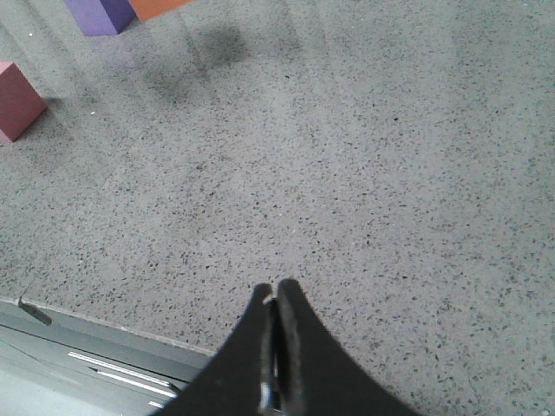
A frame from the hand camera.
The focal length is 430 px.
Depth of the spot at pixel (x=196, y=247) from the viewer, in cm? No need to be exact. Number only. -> 31
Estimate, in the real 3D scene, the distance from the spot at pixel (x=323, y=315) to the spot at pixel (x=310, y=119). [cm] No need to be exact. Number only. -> 18
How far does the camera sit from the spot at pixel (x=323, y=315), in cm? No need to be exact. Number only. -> 26
